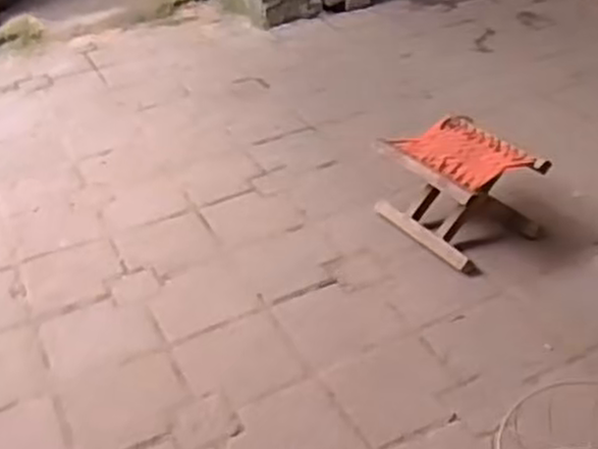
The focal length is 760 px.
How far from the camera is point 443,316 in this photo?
141.8 cm

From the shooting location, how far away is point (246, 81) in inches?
95.51

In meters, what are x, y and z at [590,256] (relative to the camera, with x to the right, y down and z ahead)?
(0.585, 0.064, 1.515)

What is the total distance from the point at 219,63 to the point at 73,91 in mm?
488

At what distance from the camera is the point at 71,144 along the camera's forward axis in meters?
2.151

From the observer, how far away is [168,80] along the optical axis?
8.222ft

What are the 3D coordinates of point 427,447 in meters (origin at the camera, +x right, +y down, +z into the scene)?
(0.194, 0.337, 1.146)

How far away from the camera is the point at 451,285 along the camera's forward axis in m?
1.481

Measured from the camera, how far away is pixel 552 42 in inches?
99.96

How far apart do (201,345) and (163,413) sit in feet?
0.548

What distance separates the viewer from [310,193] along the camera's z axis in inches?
71.24

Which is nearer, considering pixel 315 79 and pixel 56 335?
pixel 56 335

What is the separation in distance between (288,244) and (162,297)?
0.298m

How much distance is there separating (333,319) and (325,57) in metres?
1.323

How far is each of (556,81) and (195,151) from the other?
1.127 m

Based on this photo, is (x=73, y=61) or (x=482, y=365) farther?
(x=73, y=61)

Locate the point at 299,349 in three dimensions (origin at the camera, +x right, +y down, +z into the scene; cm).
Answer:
(0.0, 22.3, 136.1)

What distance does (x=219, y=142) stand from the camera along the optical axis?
206.7 cm

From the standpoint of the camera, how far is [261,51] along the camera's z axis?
8.635ft

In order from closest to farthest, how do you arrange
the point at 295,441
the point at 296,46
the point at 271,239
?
1. the point at 295,441
2. the point at 271,239
3. the point at 296,46

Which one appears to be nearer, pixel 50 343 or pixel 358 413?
pixel 358 413

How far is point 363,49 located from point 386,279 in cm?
126.5

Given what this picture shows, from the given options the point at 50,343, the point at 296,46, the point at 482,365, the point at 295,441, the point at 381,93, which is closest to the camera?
the point at 295,441
